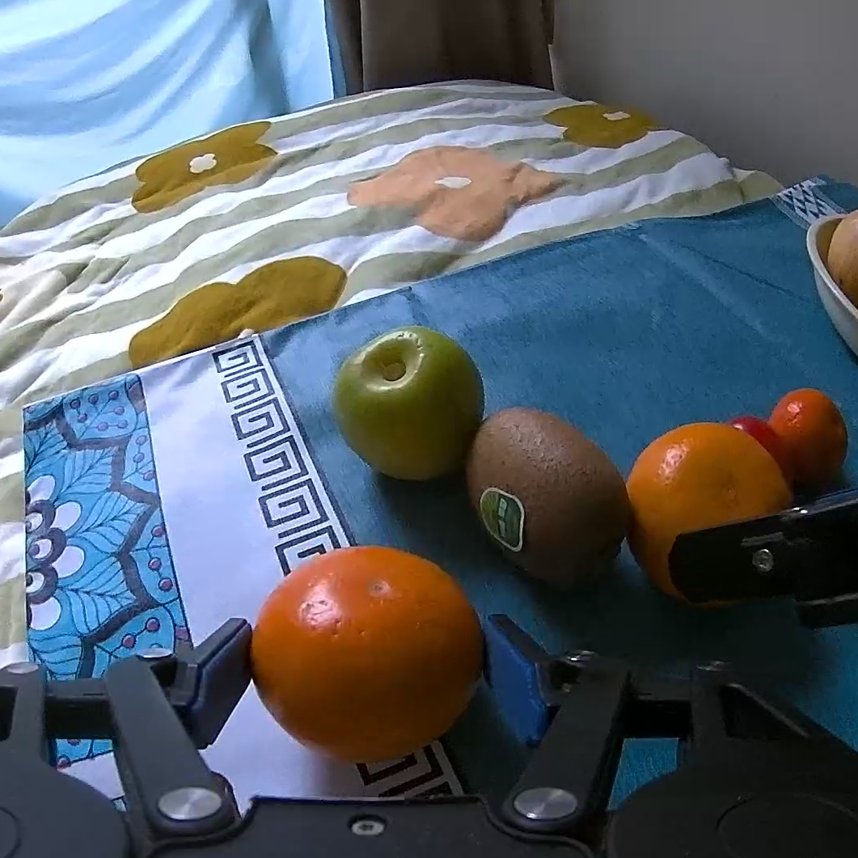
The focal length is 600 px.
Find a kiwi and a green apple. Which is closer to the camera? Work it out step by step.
Kiwi: at (545, 496), depth ≈ 17.1 cm
Green apple: at (407, 401), depth ≈ 19.6 cm
Comparison: 17.1 < 19.6
Closer: kiwi
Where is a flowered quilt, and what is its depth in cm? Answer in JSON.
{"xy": [217, 241], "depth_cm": 75.5}
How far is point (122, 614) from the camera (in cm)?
20.6
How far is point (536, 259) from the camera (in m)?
0.314
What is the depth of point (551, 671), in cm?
10.3
